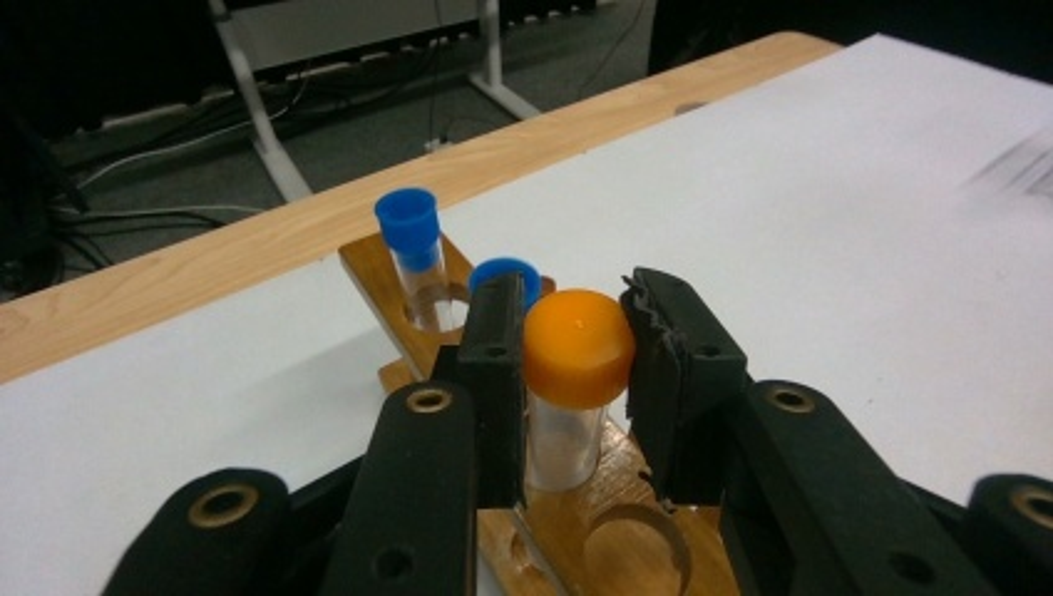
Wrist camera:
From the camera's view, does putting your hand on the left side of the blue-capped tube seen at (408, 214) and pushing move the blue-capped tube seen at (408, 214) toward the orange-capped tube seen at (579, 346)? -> yes
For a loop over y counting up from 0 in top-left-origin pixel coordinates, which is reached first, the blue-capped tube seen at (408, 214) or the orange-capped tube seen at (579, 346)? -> the blue-capped tube
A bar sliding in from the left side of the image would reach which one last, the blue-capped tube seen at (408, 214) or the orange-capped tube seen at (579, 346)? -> the orange-capped tube
